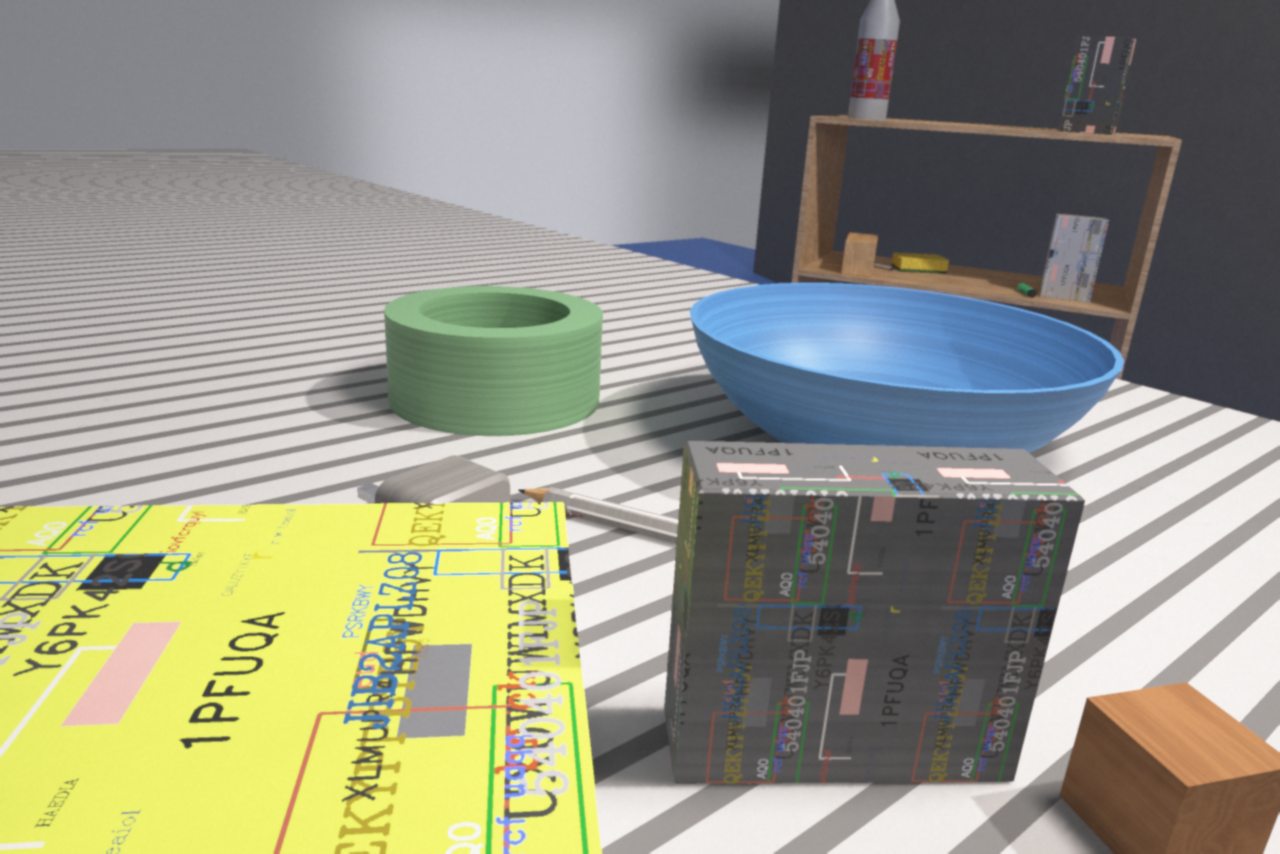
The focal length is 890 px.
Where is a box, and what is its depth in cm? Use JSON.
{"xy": [861, 611], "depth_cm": 20.1}
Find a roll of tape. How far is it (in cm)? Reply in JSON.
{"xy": [493, 361], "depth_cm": 40.7}
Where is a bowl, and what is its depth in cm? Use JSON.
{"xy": [899, 354], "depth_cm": 49.8}
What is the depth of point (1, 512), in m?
0.255
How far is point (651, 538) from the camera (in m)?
0.333
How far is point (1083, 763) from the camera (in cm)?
21.1
